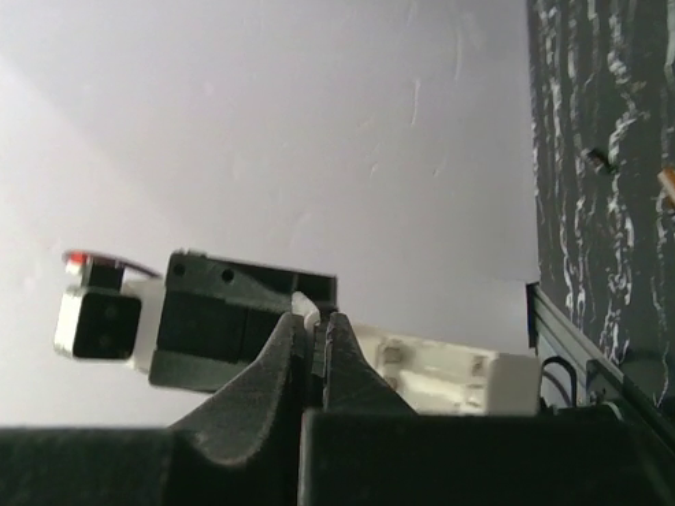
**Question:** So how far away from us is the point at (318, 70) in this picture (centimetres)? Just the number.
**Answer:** 76.6

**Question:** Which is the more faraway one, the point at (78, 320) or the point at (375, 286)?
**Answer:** point at (375, 286)

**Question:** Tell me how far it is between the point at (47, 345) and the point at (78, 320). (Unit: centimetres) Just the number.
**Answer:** 61.9

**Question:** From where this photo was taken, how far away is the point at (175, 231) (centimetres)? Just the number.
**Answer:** 82.9

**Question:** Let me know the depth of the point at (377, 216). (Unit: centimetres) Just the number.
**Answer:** 81.0

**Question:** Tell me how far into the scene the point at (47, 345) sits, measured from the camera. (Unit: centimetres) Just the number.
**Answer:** 88.1

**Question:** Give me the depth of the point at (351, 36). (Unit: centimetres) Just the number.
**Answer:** 75.3

